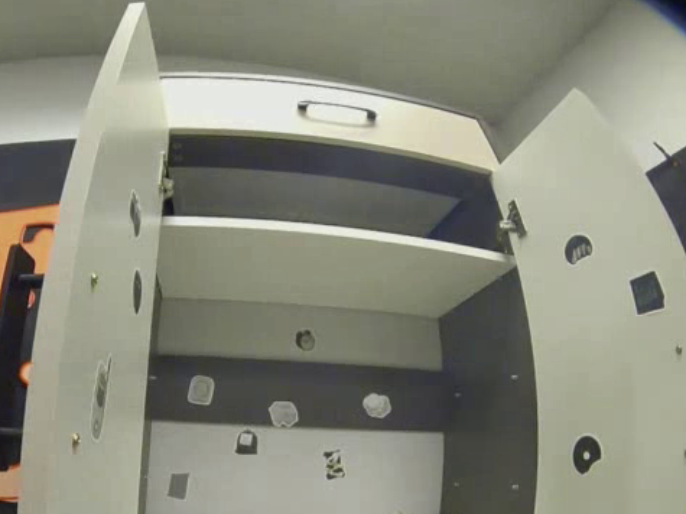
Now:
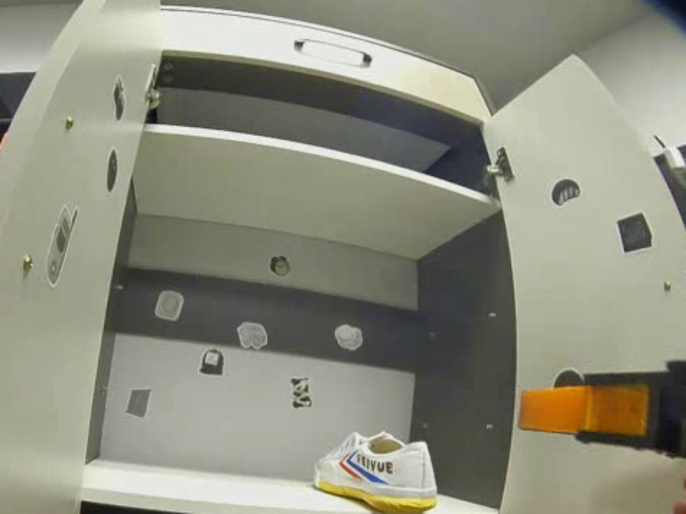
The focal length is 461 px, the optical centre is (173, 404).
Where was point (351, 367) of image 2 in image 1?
[381, 434]
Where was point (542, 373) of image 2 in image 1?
[562, 437]
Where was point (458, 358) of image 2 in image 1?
[484, 416]
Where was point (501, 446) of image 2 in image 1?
[526, 507]
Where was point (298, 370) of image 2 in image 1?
[329, 442]
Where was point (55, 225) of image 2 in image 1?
[95, 383]
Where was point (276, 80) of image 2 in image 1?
[284, 150]
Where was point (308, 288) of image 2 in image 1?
[334, 360]
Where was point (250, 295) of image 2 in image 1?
[278, 373]
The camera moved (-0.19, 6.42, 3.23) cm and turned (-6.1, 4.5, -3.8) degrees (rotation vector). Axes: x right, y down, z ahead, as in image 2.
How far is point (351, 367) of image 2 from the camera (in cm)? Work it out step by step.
Match in image 1: (381, 434)
Lens distortion: too large to triangulate
Depth ≈ 68.0 cm
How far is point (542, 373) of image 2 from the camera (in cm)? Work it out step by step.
Match in image 1: (562, 437)
Lens distortion: too large to triangulate
Depth ≈ 37.5 cm
